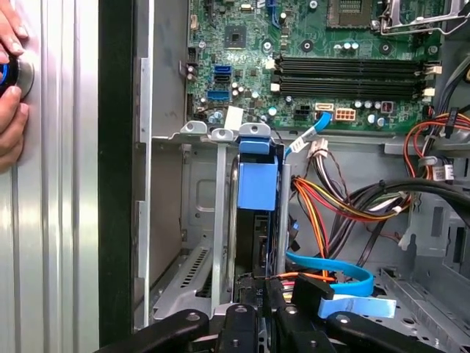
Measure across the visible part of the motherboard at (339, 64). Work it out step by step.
Physical size ≈ 24.1 cm
Opposite edges: (186, 60), (441, 68)
Apparent size = sqrt((441 - 186)^2 + (68 - 60)^2) = 255 px
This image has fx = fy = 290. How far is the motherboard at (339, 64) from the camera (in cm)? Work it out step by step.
Distance from the camera = focal length * physical size / apparent size = 290 * 24.1 / 255 = 27.4 cm
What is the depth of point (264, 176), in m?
0.165
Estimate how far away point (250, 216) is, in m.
0.173
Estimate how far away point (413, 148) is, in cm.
28.9
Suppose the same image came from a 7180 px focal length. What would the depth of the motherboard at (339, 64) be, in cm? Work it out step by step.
Distance from the camera = focal length * physical size / apparent size = 7180 * 24.1 / 255 = 678.6 cm
